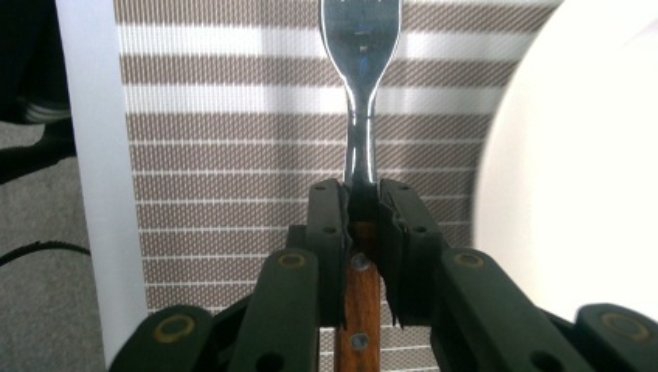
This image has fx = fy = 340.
Between the striped placemat @ column 233, row 155 and the fork @ column 360, row 86, the lens is nearest to the fork.
Measured point to point, the striped placemat @ column 233, row 155 and the surface at column 536, row 285 are 0.14m apart.
Along the camera's viewing axis, the surface at column 644, row 138 is 0.16m out.
The surface at column 438, row 106 lies at roughly 0.15m from the camera.
In this image, the depth of the surface at column 89, row 53 is roughly 0.13m.
The straight-line distance between the surface at column 644, row 138 and the fork @ column 360, row 86 is 0.15m.
The distance from the camera to the surface at column 536, row 285 is 0.14m.
The camera is separated from the surface at column 388, row 349 by 0.17m.
